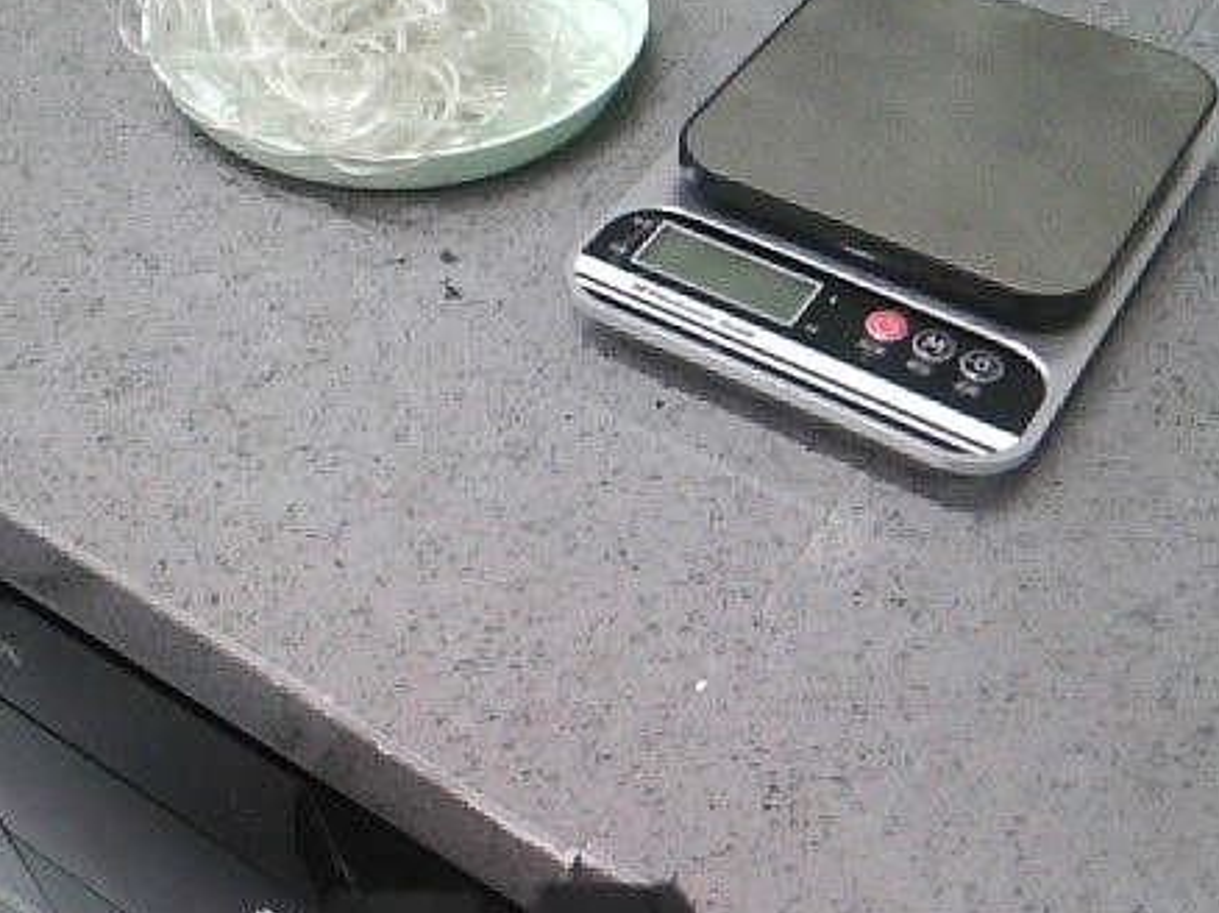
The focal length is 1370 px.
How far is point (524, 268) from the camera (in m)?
0.450
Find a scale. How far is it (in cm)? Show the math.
Pixel: (903, 235)
Endpoints: (702, 106), (1129, 295)
Size in pixels = sqrt((1129 - 702)^2 + (295 - 106)^2) = 467 px
True size: about 14.2 cm
Depth = focal length * true size / size in pixels = 1370 * 14.2 / 467 = 41.7 cm
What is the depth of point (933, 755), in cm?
34.2
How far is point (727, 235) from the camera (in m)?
0.424
